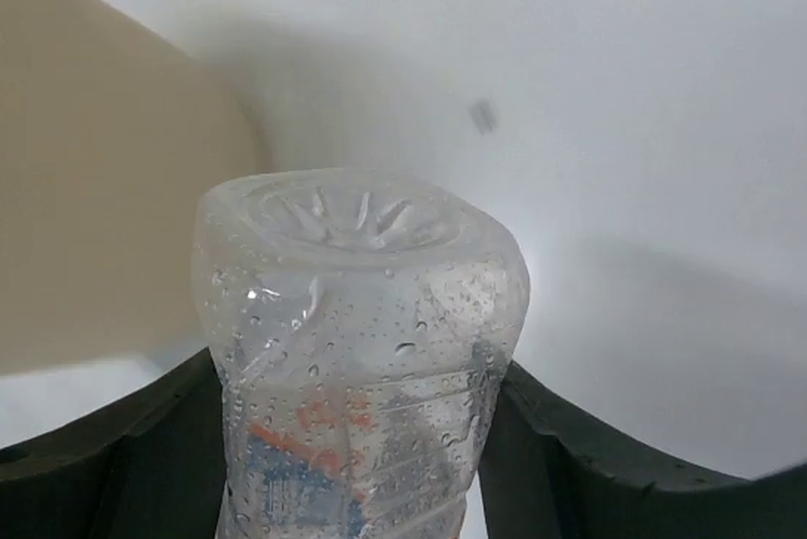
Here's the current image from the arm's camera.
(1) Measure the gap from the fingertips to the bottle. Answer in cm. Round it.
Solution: Approx. 4 cm
